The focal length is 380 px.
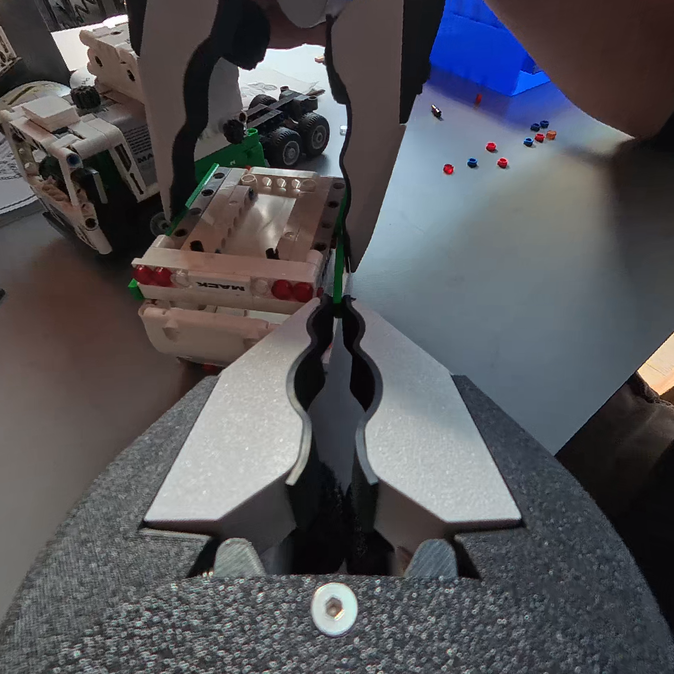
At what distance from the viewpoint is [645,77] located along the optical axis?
0.879 ft

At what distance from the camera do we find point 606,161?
1.027 feet

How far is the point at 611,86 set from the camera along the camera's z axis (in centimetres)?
27.6

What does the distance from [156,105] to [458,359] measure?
0.575 ft

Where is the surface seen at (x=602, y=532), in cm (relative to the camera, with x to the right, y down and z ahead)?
(4.4, 3.2, 6.1)

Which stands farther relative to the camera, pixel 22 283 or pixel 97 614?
pixel 22 283

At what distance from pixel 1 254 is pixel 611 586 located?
1.102ft

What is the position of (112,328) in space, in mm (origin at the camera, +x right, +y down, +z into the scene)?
(-124, -4, 213)

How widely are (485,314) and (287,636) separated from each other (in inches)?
7.82

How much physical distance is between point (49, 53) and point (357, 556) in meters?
0.517

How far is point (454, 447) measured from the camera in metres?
0.077

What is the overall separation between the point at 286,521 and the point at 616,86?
0.364 meters

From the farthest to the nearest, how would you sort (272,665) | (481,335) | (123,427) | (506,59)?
(506,59), (481,335), (123,427), (272,665)

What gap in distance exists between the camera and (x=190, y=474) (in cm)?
7.2

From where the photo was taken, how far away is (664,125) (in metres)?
0.296

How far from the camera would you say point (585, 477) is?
0.304 m

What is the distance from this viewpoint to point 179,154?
167 millimetres

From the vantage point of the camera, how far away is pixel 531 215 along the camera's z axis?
27.1 centimetres

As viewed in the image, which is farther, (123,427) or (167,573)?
(123,427)

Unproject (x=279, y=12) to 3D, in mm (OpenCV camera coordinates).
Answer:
(-26, -147, 178)

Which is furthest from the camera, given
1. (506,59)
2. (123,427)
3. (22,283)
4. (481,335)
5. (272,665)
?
(506,59)

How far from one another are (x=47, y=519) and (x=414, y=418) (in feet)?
0.524

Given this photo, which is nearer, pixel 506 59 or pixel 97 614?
pixel 97 614
